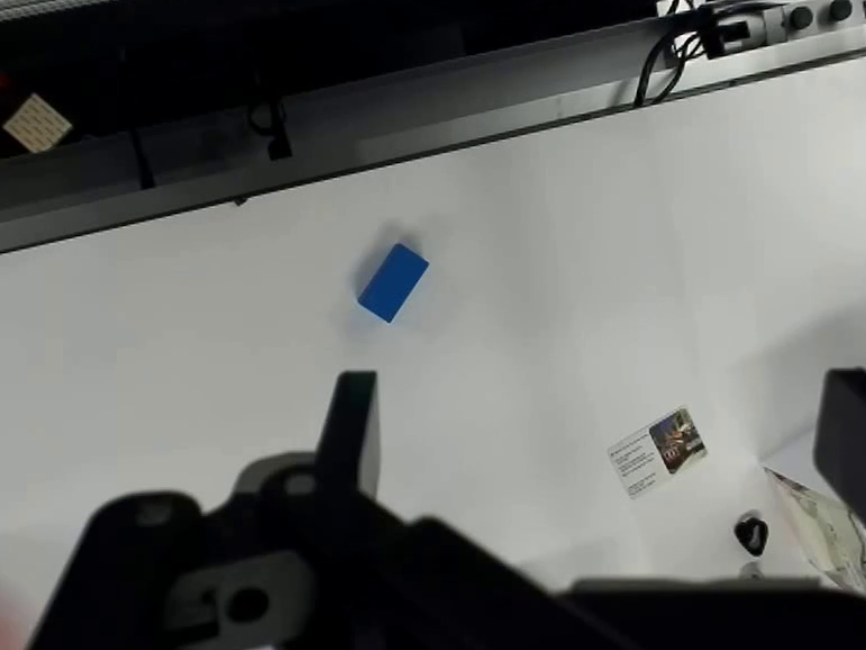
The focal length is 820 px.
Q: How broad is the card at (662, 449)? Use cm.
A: About 5.3 cm
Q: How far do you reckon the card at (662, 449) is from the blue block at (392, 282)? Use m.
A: About 0.291 m
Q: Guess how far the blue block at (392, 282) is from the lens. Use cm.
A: About 68.3 cm
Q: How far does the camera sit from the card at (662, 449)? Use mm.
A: About 748 mm
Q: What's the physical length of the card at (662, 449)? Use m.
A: About 0.083 m
